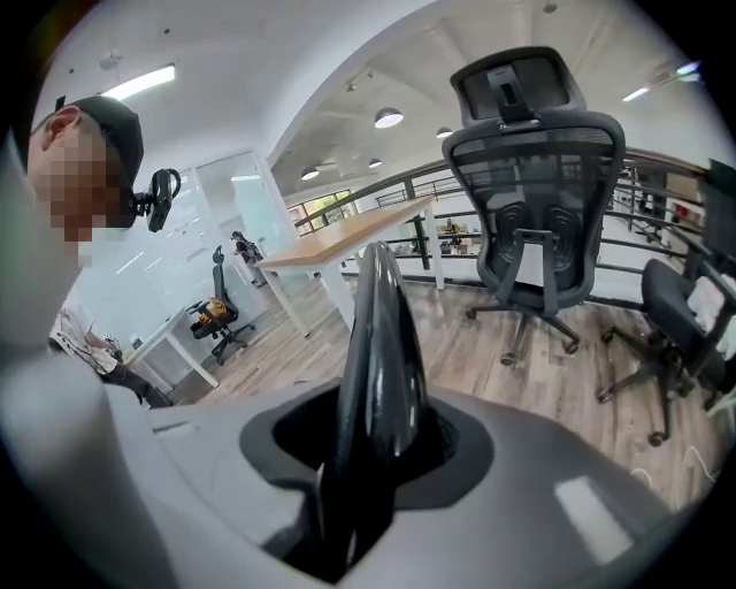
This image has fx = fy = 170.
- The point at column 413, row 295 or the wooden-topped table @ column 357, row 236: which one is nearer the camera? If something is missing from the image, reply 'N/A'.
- the wooden-topped table @ column 357, row 236
